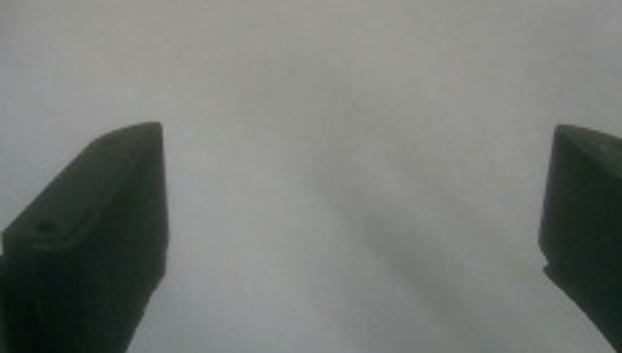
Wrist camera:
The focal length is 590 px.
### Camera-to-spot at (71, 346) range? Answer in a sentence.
Seen from the camera, the spot at (71, 346) lies at a depth of 71 millimetres.

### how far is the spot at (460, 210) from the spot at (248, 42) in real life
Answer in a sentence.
The actual distance between the spot at (248, 42) and the spot at (460, 210) is close to 78 millimetres.

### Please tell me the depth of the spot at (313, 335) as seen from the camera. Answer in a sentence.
Seen from the camera, the spot at (313, 335) lies at a depth of 158 millimetres.

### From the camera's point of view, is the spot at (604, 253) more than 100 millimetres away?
no

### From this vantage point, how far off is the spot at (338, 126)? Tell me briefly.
The camera depth at the spot at (338, 126) is 167 millimetres.

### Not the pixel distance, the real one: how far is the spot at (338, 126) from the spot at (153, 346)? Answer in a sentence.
The real-world distance between the spot at (338, 126) and the spot at (153, 346) is approximately 78 millimetres.

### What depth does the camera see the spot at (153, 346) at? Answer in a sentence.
The range from the camera to the spot at (153, 346) is 161 millimetres.

